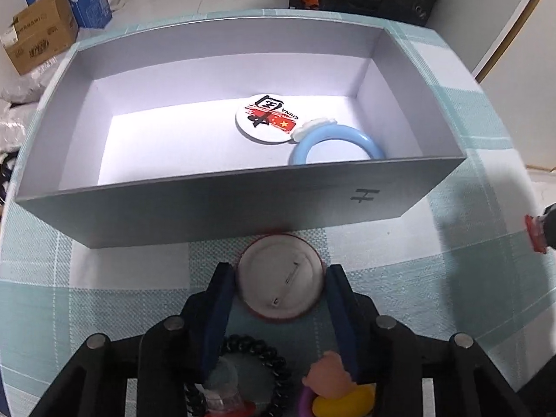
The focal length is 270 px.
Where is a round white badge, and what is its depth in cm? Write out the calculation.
Pixel: (279, 270)
Endpoints: (280, 234), (280, 320)
Apparent span = 320 − 234 = 86 px
True span ≈ 4.1 cm
Distance = focal length × true span / apparent span = 270 × 4.1 / 86 = 12.9 cm
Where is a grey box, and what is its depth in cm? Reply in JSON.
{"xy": [138, 153], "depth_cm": 14.7}
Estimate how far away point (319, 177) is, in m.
0.087
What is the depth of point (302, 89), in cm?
16.9
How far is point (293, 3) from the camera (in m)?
0.823
